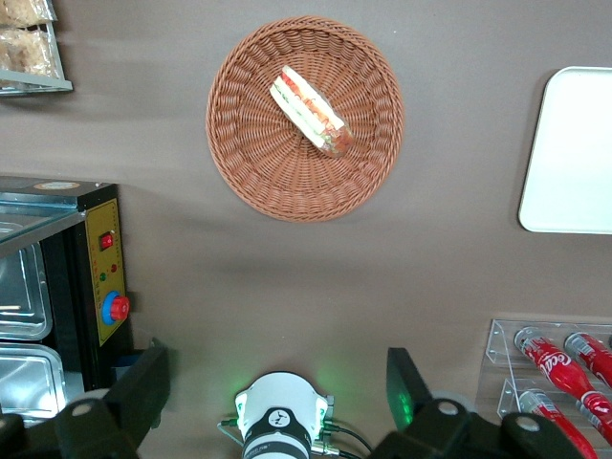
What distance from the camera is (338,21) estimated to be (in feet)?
1.659

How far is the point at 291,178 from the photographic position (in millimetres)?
616

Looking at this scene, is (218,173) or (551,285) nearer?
(218,173)

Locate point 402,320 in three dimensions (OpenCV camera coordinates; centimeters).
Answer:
(17.9, 16.6, 71.0)

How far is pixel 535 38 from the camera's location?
1.842ft

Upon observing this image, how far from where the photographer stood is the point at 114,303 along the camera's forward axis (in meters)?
0.625

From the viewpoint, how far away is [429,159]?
617 mm

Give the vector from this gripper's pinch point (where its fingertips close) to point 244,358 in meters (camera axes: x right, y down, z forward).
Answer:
(-0.116, 0.194, 0.576)

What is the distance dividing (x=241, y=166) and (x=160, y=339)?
1.278 ft

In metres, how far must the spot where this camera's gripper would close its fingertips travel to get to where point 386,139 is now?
0.470

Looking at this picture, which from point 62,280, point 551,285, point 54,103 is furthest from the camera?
point 551,285

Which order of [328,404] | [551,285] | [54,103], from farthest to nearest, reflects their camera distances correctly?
[328,404] → [551,285] → [54,103]

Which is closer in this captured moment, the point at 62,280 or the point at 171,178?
the point at 62,280

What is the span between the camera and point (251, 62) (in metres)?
0.549

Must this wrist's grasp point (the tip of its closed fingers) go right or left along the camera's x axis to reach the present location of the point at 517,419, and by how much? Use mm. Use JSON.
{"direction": "right", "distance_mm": 68}

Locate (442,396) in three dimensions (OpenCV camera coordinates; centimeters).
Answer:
(26.4, 32.0, 72.9)

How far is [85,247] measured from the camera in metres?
0.551

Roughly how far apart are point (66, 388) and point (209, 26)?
2.064 ft

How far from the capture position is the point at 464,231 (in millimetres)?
655

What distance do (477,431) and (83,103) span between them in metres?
0.697

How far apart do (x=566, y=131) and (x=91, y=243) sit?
77.3cm

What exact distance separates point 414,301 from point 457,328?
0.346ft

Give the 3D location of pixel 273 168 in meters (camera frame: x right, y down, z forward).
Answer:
(-0.059, -0.108, 0.613)

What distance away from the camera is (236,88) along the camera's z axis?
0.563m

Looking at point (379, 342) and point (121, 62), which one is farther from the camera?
point (379, 342)

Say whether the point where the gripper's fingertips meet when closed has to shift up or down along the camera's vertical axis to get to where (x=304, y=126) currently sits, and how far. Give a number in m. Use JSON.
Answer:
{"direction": "up", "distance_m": 0.197}

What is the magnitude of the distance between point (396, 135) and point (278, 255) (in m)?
0.289
